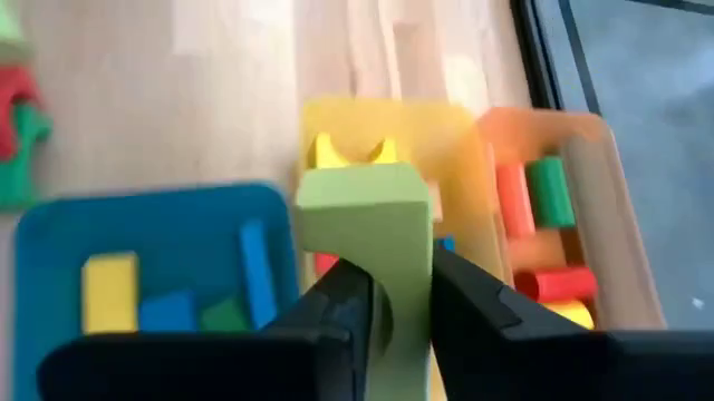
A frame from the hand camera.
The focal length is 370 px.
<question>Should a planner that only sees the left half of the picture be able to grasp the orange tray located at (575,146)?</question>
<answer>no</answer>
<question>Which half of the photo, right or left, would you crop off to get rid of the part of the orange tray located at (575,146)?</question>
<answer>right</answer>
